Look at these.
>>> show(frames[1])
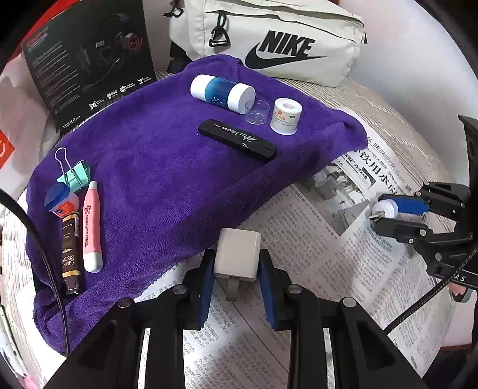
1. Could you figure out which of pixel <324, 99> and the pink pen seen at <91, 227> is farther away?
Pixel <324, 99>
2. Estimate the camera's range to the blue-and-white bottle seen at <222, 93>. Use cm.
~17.4 centimetres
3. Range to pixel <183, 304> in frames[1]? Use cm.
~7.3 centimetres
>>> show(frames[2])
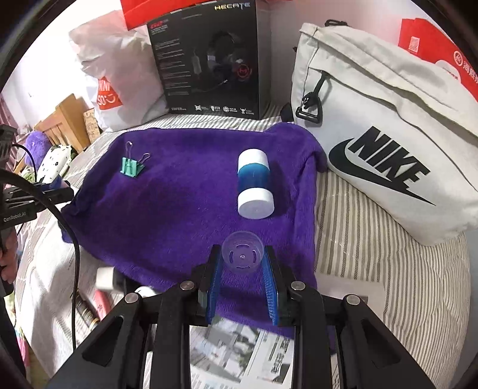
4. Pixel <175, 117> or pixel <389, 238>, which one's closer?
Pixel <389, 238>
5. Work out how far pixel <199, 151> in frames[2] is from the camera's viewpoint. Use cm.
~25.9 centimetres
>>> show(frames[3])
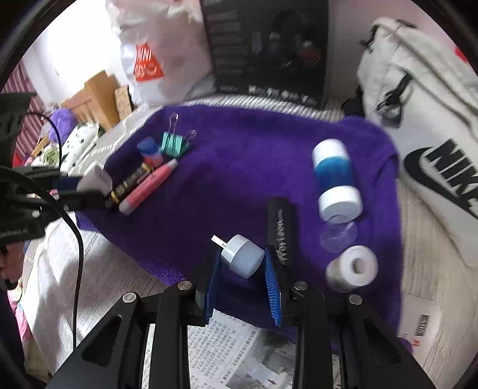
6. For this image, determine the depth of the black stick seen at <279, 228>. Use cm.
~14.3 centimetres
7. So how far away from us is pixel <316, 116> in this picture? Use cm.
~25.8 centimetres
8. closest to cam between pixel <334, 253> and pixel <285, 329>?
Pixel <285, 329>
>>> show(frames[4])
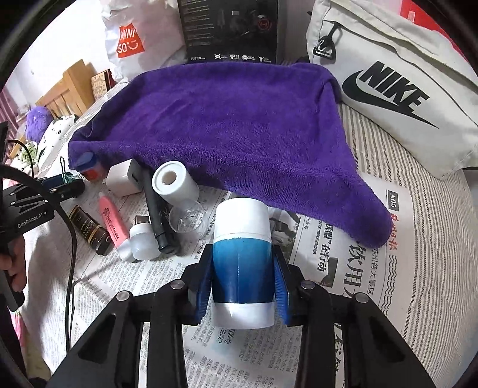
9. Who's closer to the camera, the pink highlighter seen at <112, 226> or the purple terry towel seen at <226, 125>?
The pink highlighter
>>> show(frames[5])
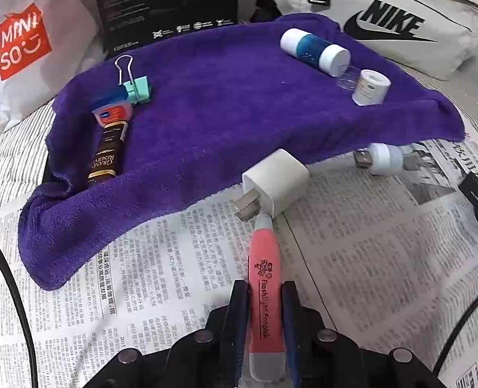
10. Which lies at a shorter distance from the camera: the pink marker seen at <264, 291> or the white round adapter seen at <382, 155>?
The pink marker
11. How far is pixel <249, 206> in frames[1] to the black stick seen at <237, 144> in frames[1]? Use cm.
~6.6 centimetres
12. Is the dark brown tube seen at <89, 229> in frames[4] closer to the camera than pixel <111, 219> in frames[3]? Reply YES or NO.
YES
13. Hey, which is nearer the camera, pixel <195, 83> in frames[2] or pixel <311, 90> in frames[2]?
Pixel <311, 90> in frames[2]
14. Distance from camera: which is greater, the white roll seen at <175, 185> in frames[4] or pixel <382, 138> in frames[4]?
Pixel <382, 138> in frames[4]
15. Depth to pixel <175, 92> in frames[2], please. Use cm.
~31.4 centimetres
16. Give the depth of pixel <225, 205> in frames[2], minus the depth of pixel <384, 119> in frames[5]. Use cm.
5.1 centimetres
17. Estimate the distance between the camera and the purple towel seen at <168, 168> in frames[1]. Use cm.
~15.7 centimetres
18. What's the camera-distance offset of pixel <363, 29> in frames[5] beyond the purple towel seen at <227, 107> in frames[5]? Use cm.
~6.2 centimetres
